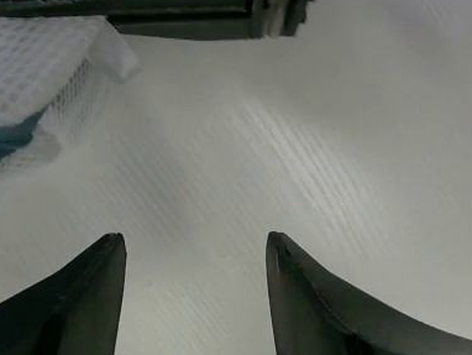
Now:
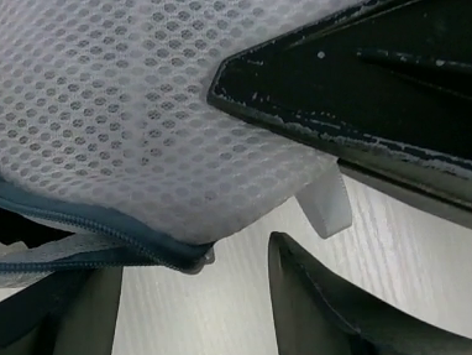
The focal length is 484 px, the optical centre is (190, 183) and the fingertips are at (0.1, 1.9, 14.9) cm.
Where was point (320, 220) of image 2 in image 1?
[117, 74]
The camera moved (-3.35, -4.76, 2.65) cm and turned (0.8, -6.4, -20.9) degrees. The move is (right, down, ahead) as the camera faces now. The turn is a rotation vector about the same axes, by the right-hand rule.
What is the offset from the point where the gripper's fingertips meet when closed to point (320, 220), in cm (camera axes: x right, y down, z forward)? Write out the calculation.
Match in image 1: (117, 74)
Lens distortion: small
Without the rotation = (117, 74) rotated by (-0.8, 6.4, 20.9) degrees = (212, 73)
Parallax in y = 73 - 220 = -147 px
Pixels from centre = 73 - 183 = -110 px
Depth = (focal length * move down - pixels from centre * move ahead) / parallax = (484 * (-4.76) - (-110) * 2.65) / (-147) = (-2303.84 - (-291.5)) / (-147) = -2012.34 / (-147) = 13.7 cm
Right of the camera = (x - centre x) * depth / focal length = (320 - 190) * 13.7 / 484 = 3.7 cm
Down from the camera = (y - centre y) * depth / focal length = (220 - 183) * 13.7 / 484 = 1.0 cm
Offset = (right, down, depth) - fingertips = (3.7, 1.0, 13.7) - (0.1, 1.9, 14.9) = (3.6, -0.9, -1.2) cm
Between the fingers? maybe
